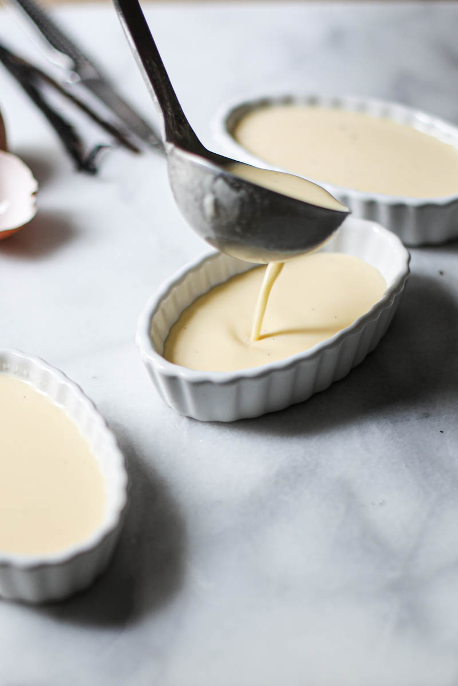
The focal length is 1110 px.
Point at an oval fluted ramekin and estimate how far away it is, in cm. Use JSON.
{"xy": [276, 374], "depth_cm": 45.1}
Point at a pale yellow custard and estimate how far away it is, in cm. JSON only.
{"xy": [286, 312], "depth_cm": 48.8}
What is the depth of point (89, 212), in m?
0.60
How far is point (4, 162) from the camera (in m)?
0.58
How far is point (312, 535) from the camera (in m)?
0.43
